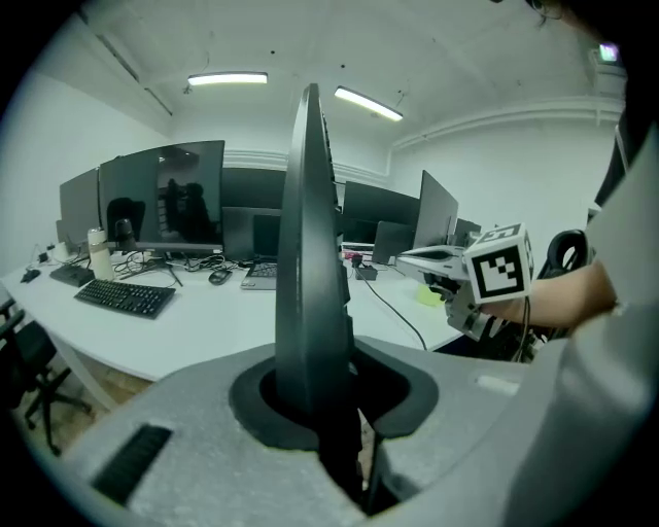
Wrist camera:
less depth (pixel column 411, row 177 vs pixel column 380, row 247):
pixel column 380, row 247
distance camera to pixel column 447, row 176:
224.1 cm
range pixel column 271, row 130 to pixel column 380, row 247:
335.7 cm
